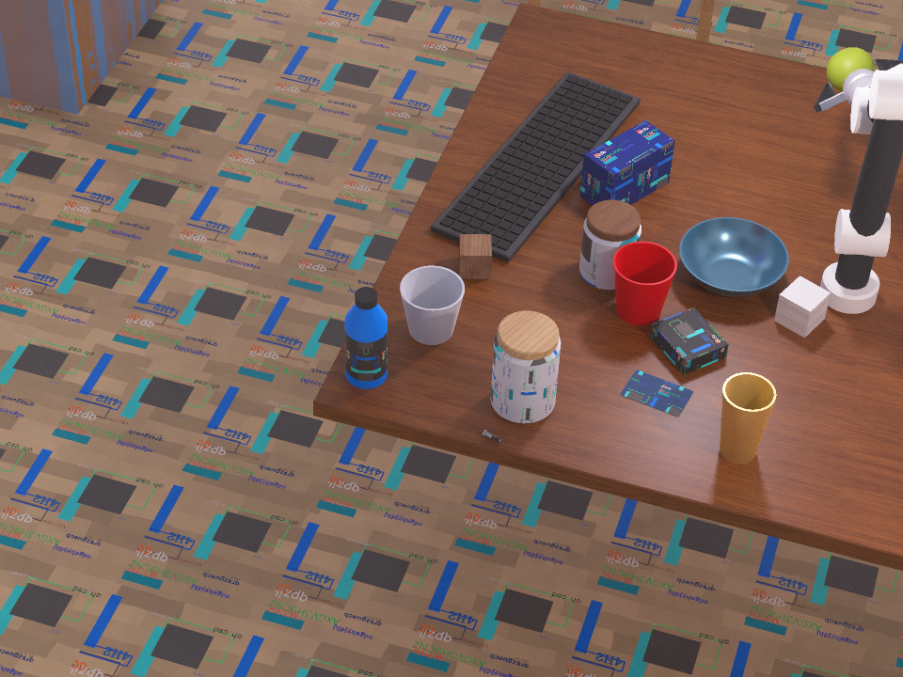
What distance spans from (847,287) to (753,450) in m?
0.340

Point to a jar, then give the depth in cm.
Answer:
(525,367), 250.8 cm

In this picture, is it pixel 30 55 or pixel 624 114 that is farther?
pixel 30 55

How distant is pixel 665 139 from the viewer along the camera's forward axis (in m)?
2.887

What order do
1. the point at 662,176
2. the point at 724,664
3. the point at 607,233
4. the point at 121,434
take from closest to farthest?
the point at 607,233 < the point at 662,176 < the point at 724,664 < the point at 121,434

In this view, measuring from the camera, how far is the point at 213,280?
12.325ft

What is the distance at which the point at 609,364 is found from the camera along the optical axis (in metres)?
2.674

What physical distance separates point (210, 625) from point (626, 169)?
1026 millimetres

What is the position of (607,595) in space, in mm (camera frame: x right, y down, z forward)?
(260, 429, 3248)

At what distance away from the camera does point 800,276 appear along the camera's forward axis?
2.733m

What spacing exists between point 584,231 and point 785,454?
1.409 feet

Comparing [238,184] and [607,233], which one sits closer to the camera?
[607,233]

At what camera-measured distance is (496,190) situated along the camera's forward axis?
2.900 metres

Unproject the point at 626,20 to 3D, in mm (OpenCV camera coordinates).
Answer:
(396, -719, 4391)

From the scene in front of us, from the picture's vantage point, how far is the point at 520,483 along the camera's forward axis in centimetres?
341.6

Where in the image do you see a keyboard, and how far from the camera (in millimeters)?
[536, 165], 2943 millimeters

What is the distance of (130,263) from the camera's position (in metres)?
3.784

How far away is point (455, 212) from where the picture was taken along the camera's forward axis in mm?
2861

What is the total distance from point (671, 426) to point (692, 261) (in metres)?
0.311
